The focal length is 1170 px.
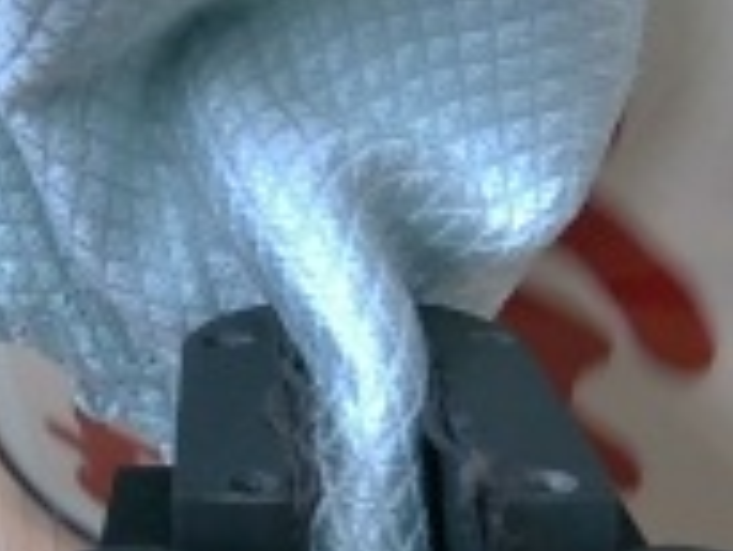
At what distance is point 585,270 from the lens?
98mm

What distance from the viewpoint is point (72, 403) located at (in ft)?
0.637

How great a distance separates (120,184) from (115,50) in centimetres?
1.3

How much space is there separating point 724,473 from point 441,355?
0.151 ft

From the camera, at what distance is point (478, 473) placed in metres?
0.078

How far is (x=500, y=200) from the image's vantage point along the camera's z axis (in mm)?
93

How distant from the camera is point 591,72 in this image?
0.085m

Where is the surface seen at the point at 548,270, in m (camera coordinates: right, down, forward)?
(0.015, 0.000, 0.101)

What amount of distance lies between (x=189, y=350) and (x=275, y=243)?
0.011m

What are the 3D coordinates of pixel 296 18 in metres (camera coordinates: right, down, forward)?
(-0.006, -0.019, 0.089)

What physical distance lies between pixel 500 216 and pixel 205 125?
0.024 metres

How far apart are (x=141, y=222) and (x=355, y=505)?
33 millimetres

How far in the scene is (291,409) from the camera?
88 mm

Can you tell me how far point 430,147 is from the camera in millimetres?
92

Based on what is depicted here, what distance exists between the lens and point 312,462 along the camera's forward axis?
3.44 inches

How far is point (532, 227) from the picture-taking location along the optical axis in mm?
93

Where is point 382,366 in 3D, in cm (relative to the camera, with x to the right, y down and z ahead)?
(0.1, 0.7, 8.9)
